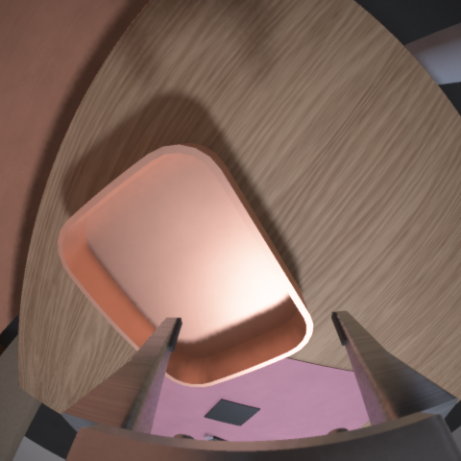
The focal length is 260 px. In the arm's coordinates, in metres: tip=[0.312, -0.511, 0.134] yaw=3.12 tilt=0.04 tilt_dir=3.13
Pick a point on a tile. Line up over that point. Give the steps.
Tile: at (231, 412)
Spot straight below the gripper: (247, 227)
Gap right in the image ≈ -0.040 m
Gap up in the image ≈ -0.299 m
Image right, in the arm's axes = (cos(yaw), sin(yaw)) = (cos(3.12), sin(3.12)) = (-1.000, 0.022)
Image up, in the arm's axes = (-sin(yaw), cos(yaw)) = (-0.022, -1.000)
Move = gap right × image right + gap up × image up = -0.040 × (-1.000, 0.022) + (-0.299) × (-0.022, -1.000) = (0.047, 0.298) m
Goal = tip + move = (0.312, -0.511) + (0.047, 0.298) = (0.359, -0.213) m
Distance to move = √(0.047² + 0.298²) = 0.302 m
Lined up to begin with (within 0.02 m)? 0.302 ≥ 0.02, so no
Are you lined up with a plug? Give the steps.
Plug: at (213, 438)
Spot straight below the gripper: (247, 227)
Gap right in the image ≈ -0.082 m
Gap up in the image ≈ -0.393 m
Image right, in the arm's axes = (cos(yaw), sin(yaw)) = (cos(3.12), sin(3.12)) = (-1.000, 0.022)
Image up, in the arm's axes = (-sin(yaw), cos(yaw)) = (-0.022, -1.000)
Move = gap right × image right + gap up × image up = -0.082 × (-1.000, 0.022) + (-0.393) × (-0.022, -1.000) = (0.091, 0.391) m
Goal = tip + move = (0.312, -0.511) + (0.091, 0.391) = (0.403, -0.120) m
Distance to move = √(0.091² + 0.391²) = 0.401 m
Lined up (within 0.02 m)? 0.401 ≥ 0.02, so no
